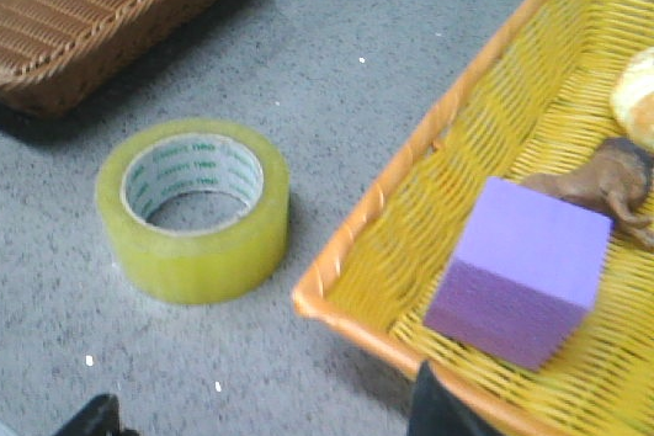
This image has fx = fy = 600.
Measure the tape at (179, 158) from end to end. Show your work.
True span: about 10.4 cm
Edge pixels: (100, 211), (287, 211)
Apparent span = 287 - 100 = 187 px
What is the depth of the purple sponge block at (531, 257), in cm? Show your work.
True span: about 7.9 cm
Edge pixels: (492, 352), (555, 200)
Apparent span = sqrt((555 - 492)^2 + (352 - 200)^2) = 165 px
Distance = focal length * true span / apparent span = 600 * 7.9 / 165 = 28.7 cm
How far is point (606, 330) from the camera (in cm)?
32.1
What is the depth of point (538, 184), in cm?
35.6
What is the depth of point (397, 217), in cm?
31.6
